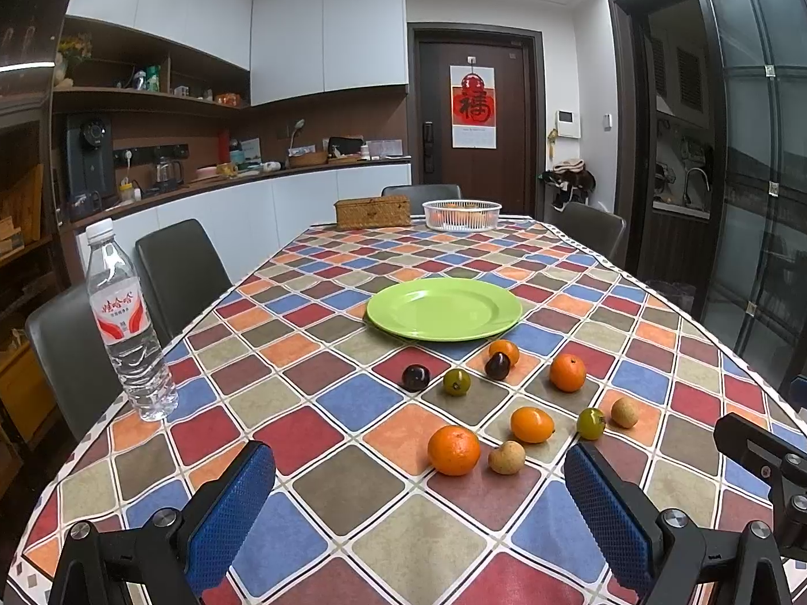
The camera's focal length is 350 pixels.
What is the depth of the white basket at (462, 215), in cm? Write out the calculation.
Actual size ≈ 23.7 cm
Edges: (424, 215), (499, 215)
Size in pixels = 499 − 424 = 75 px
Distance from the camera = focal length × actual size ÷ size in pixels = 350 × 23.7 ÷ 75 = 110.6 cm
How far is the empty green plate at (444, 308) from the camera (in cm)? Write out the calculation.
Actual size ≈ 22.1 cm
Edges: (364, 309), (523, 309)
Size in pixels = 523 − 364 = 159 px
Distance from the camera = focal length × actual size ÷ size in pixels = 350 × 22.1 ÷ 159 = 48.6 cm
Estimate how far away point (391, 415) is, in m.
0.324
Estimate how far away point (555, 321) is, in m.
0.486
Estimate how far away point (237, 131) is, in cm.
195.7
